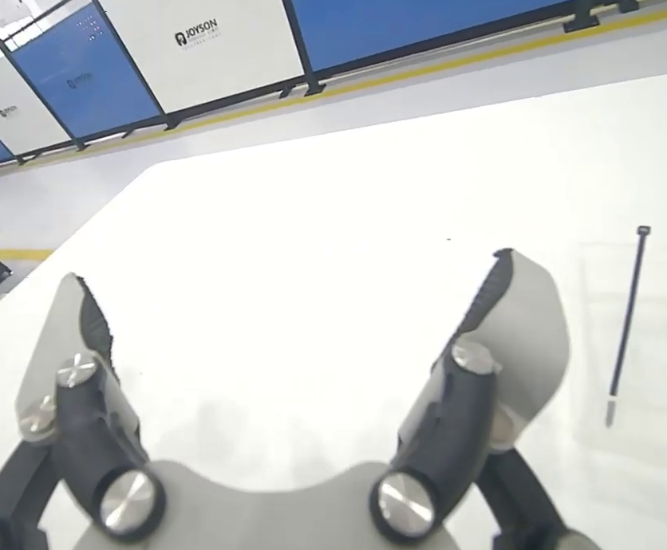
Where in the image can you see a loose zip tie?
[630, 320]

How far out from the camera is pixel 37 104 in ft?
9.130

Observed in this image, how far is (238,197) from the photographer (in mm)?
445

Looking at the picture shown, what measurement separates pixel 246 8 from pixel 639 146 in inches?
94.93

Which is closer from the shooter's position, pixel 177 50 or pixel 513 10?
pixel 513 10

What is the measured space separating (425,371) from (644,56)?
1938 millimetres

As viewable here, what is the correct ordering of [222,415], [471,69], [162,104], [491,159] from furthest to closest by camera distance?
[162,104]
[471,69]
[491,159]
[222,415]

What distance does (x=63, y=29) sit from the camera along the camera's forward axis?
226.5cm

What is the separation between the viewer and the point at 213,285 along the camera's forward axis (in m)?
0.342

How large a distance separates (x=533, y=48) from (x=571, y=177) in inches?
77.83

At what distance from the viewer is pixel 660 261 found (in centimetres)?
24.6

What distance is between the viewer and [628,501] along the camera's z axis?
17.4cm

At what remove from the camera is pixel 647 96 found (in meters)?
0.353

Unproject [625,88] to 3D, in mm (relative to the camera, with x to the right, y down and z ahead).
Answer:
(267, -176, 369)

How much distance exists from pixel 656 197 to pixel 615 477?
0.198 meters

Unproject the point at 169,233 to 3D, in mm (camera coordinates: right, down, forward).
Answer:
(-208, -54, 432)

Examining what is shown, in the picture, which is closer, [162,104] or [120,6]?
[120,6]

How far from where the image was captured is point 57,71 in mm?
2516
